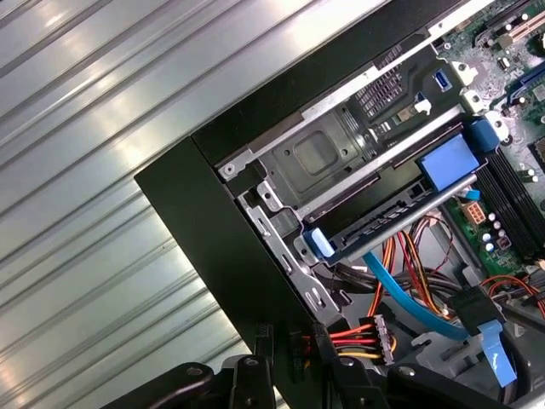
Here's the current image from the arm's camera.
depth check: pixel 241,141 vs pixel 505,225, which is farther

I'd go with pixel 505,225.

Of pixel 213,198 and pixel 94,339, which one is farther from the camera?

The farther one is pixel 94,339.

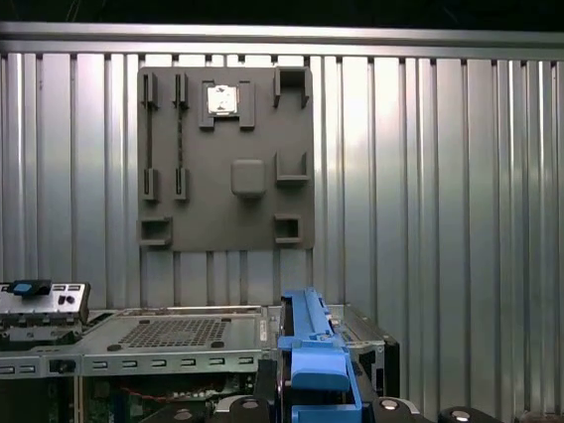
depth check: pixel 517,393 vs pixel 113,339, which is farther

I'd go with pixel 517,393.

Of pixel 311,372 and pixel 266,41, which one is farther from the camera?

The farther one is pixel 266,41.

